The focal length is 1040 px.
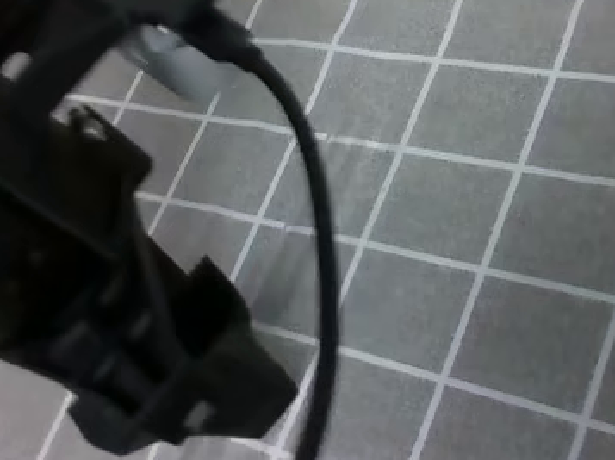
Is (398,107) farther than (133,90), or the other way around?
(133,90)

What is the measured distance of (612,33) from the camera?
14.06 inches

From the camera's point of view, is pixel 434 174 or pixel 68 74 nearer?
pixel 68 74

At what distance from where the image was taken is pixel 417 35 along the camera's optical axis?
0.401 metres

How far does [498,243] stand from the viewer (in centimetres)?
34.4

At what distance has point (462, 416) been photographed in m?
0.324

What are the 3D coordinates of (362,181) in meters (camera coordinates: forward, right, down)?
(0.383, 0.020, -0.018)

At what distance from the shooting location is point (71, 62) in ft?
0.899

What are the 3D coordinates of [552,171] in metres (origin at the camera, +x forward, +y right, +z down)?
(0.346, 0.082, -0.020)

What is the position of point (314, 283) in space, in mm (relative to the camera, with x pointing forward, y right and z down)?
(373, 2, 19)

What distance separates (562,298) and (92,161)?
148 millimetres

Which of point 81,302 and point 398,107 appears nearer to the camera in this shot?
point 81,302

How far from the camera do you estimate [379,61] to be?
40.4 centimetres

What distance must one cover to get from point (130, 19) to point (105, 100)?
18.5 cm

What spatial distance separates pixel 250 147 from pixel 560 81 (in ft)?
0.412

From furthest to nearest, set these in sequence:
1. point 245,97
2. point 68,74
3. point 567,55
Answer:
point 245,97
point 567,55
point 68,74

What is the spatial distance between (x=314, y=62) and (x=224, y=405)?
158mm

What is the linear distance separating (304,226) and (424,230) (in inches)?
1.92

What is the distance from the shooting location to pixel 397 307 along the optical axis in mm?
352

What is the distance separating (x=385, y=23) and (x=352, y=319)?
125mm

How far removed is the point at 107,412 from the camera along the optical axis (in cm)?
30.2

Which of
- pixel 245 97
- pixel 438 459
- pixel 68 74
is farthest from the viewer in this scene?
pixel 245 97

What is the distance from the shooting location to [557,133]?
35.1 cm
